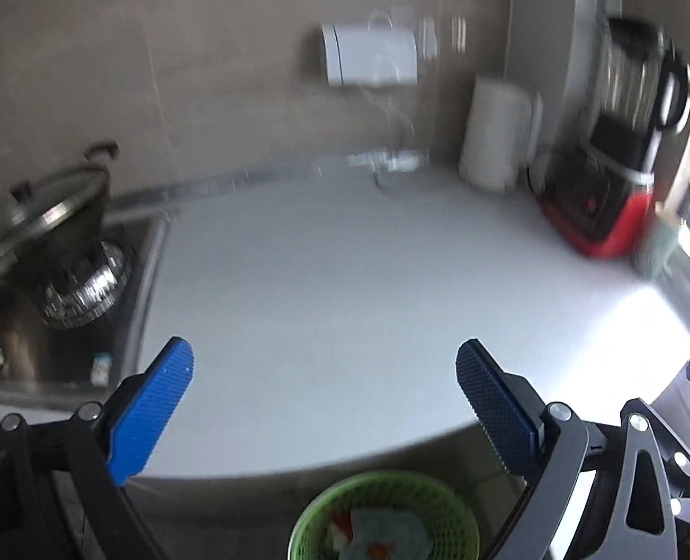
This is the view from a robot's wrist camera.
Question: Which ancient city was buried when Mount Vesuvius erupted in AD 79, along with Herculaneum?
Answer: Pompeii.

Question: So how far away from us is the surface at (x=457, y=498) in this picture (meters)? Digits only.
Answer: 0.379

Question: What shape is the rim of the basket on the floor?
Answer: Round.

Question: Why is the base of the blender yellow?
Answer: It's not yellow; it's red and black.

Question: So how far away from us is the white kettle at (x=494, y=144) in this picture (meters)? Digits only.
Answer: 0.590

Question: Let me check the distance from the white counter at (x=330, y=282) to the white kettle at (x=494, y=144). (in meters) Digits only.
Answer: 0.455

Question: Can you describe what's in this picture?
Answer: A gripper with blue pads reaches toward a mostly bare white kitchen counter, with a pan by a gas burner on the left, a blender and a white jug-like item on the right, and a basket below.

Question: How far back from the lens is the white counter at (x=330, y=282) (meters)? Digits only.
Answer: 0.474

